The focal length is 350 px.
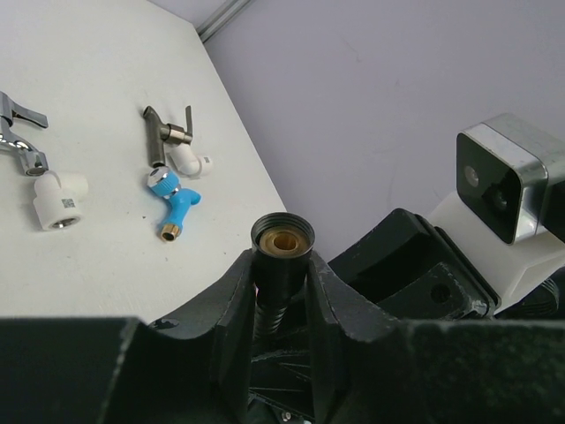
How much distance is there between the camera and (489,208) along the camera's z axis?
0.492 feet

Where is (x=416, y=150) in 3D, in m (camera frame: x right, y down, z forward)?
(0.278, -0.141, 0.729)

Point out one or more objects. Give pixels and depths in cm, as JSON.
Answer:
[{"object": "blue faucet", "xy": [174, 197], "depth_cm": 48.9}]

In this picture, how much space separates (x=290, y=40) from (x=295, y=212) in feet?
1.323

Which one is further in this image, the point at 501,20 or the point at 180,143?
the point at 501,20

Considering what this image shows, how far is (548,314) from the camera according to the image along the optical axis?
172mm

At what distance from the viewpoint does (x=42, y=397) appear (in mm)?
30

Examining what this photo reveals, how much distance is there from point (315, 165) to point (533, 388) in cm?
80.8

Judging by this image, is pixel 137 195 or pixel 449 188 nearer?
pixel 137 195

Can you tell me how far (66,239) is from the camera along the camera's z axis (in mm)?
356

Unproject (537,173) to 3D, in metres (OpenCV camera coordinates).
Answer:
(0.091, -0.016, 0.124)

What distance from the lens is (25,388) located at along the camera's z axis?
3.0cm

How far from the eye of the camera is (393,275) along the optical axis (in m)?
0.169

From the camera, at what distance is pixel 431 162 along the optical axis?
721mm

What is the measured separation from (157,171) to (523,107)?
658 millimetres

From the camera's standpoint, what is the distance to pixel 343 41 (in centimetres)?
74.9

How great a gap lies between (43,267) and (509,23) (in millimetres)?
815

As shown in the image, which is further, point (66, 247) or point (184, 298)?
point (184, 298)
